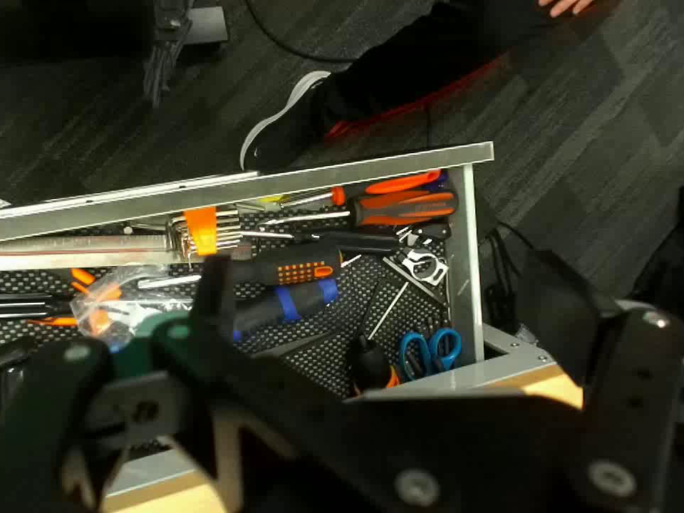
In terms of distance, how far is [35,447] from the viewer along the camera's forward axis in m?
0.077

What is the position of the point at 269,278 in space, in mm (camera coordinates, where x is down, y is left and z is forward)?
(21, 72, 512)

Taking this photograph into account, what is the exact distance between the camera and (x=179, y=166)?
1314 mm

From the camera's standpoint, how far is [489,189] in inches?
68.42

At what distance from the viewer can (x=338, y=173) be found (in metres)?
0.499

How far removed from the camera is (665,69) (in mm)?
1917

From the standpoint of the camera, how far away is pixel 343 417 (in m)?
0.080

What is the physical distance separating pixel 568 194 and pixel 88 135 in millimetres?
1521

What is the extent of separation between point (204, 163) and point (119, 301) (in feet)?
3.080

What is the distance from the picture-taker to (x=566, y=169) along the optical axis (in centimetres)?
183.2

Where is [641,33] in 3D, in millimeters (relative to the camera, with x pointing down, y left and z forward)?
(-755, -1009, 1859)

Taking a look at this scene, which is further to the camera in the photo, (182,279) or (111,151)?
(111,151)

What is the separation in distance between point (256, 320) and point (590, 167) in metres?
1.683

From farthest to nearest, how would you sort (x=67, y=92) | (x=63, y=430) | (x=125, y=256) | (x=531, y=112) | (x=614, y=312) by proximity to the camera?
(x=531, y=112) → (x=67, y=92) → (x=125, y=256) → (x=614, y=312) → (x=63, y=430)

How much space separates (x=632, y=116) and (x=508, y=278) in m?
0.734

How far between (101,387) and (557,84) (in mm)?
1926

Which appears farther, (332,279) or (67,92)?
(67,92)

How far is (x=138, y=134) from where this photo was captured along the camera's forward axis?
126.7cm

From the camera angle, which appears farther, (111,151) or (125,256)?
(111,151)

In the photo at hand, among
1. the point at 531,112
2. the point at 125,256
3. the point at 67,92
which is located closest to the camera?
the point at 125,256

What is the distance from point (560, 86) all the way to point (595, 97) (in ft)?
0.484

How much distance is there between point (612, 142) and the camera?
1.885 meters

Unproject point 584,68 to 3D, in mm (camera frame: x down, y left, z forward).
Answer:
(-624, -798, 1800)
